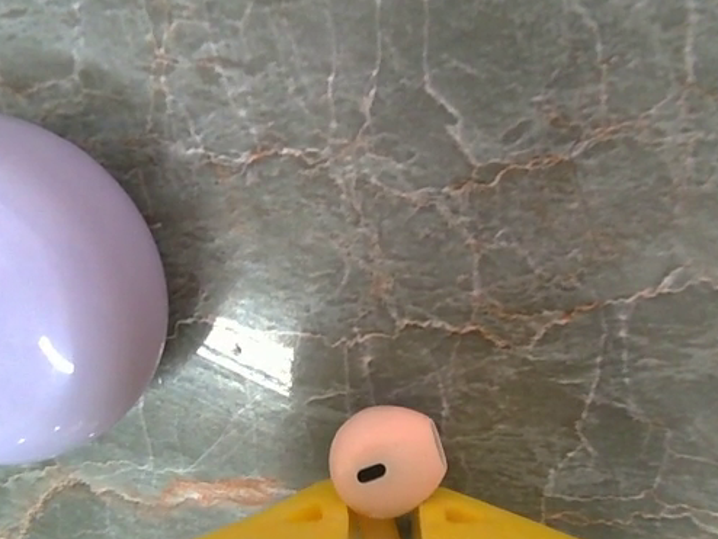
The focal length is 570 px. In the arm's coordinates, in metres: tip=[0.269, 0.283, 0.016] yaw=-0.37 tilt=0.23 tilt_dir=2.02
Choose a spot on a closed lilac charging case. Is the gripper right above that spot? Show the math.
Closed lilac charging case: at (19, 288)
Spot straight below the gripper: (390, 511)
Error right in the image: about -0.042 m
Error up in the image: about 0.042 m
Image right, in the arm's axes = (cos(yaw), sin(yaw)) = (cos(-0.37), sin(-0.37)) = (0.932, -0.362)
Image up, in the arm's axes = (-sin(yaw), cos(yaw)) = (0.362, 0.932)
Move = error right * image right + error up * image up = -0.042 * (0.932, -0.362) + 0.042 * (0.362, 0.932) = (-0.024, 0.054) m
New position = tip + move = (0.269, 0.283) + (-0.024, 0.054) = (0.245, 0.337) m
Length of the move = sqrt((-0.024)^2 + 0.054^2) = 0.059 m
Lined up (within 0.02 m)? 0.059 >= 0.02, so no
